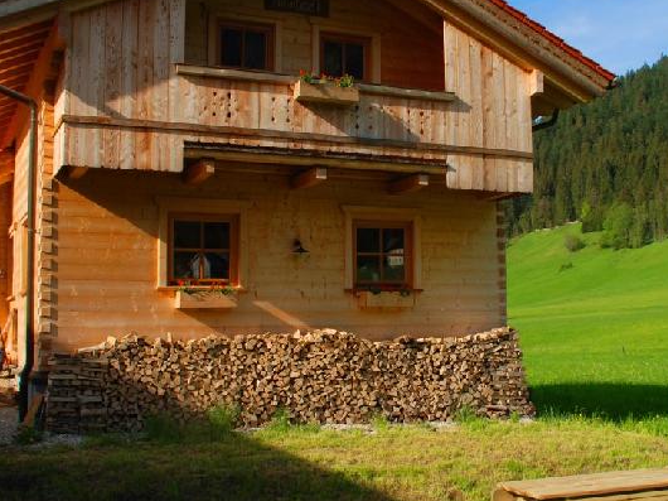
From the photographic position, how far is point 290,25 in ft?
52.3

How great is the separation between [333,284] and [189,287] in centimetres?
243

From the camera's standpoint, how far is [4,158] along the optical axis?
20.4 meters

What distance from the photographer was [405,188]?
15664 mm

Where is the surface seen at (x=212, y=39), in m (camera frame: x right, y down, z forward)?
(-1.91, -3.31, 15.41)

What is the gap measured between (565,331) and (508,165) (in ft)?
98.7

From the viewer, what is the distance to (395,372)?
1569cm

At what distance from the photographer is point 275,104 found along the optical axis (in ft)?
46.8

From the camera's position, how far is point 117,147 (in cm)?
1340

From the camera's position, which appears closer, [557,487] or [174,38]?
[557,487]

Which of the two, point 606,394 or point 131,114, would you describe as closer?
point 131,114

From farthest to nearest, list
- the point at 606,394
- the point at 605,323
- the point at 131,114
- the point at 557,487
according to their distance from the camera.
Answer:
1. the point at 605,323
2. the point at 606,394
3. the point at 131,114
4. the point at 557,487

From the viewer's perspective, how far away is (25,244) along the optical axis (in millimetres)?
17072

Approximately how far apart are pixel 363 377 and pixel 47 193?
5530 mm

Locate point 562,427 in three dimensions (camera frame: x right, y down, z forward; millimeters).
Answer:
(3479, 2681, 14944)

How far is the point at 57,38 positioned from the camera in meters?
13.3

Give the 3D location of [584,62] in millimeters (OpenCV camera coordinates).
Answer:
(4146, -3113, 16195)

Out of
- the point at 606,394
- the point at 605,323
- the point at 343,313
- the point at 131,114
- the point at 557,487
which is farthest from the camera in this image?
the point at 605,323

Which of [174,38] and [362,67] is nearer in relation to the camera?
[174,38]

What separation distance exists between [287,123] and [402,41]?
11.6 ft

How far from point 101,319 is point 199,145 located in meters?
2.95

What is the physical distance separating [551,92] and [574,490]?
10.4 meters

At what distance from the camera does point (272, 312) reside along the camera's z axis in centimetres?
1545
